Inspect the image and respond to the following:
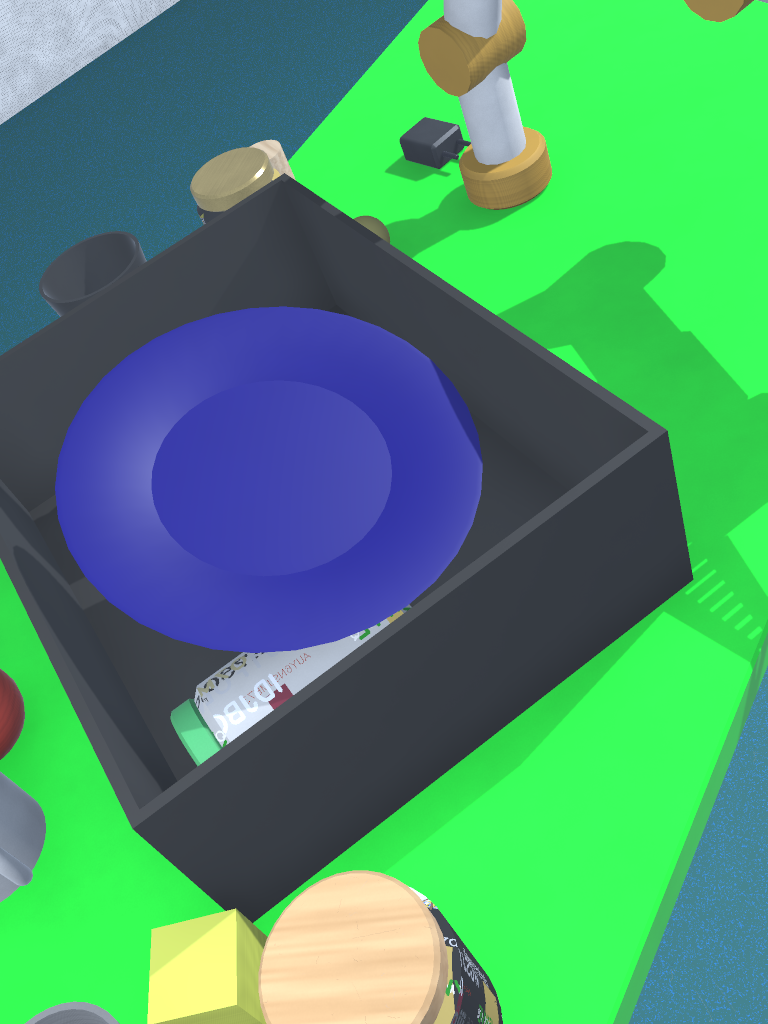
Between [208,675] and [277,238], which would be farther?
[277,238]

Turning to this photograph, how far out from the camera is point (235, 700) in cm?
53.3

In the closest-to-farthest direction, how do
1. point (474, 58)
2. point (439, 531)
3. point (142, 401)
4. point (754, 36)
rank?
point (439, 531)
point (142, 401)
point (474, 58)
point (754, 36)

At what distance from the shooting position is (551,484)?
2.166ft

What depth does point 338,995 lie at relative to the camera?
15.87 inches

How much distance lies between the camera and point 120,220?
8.371ft

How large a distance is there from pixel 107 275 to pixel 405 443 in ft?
1.27

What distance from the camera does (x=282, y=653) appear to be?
1.780 feet

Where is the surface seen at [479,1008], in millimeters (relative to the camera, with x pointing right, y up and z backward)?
(39, -201, -433)

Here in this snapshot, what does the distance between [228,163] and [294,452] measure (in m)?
0.33

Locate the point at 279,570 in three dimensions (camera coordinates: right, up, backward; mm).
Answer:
(-55, -31, -560)

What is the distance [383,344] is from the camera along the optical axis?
2.085 feet

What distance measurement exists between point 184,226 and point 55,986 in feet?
6.91

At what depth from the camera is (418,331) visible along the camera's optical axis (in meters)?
0.71

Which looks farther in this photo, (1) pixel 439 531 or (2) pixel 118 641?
(2) pixel 118 641

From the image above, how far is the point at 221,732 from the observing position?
1.732 ft

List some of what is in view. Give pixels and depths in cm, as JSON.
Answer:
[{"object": "plug", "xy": [432, 142], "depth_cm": 92.6}]

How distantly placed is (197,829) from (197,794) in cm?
2.3
